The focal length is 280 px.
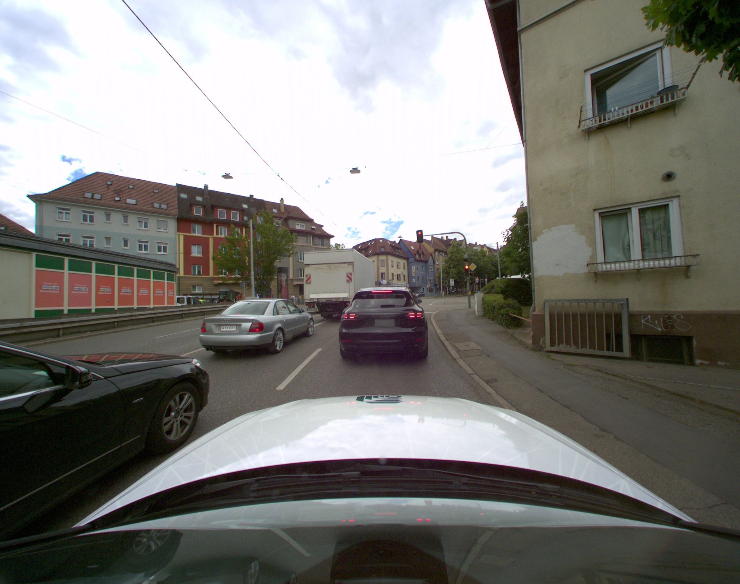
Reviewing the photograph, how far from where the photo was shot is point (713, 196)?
4.84m

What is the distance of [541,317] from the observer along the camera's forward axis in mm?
6178

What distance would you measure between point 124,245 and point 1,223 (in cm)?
1867

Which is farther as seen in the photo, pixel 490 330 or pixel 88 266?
pixel 88 266

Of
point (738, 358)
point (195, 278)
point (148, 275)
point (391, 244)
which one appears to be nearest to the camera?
point (738, 358)

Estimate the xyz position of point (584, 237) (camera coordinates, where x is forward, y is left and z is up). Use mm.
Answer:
(5850, -4425, 1106)

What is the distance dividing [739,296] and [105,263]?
21.7 meters

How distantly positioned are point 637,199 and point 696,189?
785 mm

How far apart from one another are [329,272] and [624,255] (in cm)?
1073

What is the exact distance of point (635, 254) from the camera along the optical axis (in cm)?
542

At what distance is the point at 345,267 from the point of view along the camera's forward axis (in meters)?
13.4

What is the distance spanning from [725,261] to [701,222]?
75 cm

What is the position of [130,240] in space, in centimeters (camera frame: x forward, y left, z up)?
(3955, 3489, 708)

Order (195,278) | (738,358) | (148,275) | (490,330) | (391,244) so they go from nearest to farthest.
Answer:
(738,358)
(490,330)
(148,275)
(195,278)
(391,244)

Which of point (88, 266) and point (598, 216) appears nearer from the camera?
point (598, 216)

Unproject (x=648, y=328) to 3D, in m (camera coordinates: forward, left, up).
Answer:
(5.19, -5.13, -0.71)

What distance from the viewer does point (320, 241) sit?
57969 millimetres

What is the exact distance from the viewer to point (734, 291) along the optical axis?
4684 mm

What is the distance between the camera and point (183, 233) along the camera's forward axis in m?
43.4

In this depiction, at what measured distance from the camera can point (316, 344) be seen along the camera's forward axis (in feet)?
26.1

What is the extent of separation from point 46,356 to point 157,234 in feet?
166

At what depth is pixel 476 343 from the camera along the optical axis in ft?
23.0

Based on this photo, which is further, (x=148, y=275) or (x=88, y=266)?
(x=148, y=275)
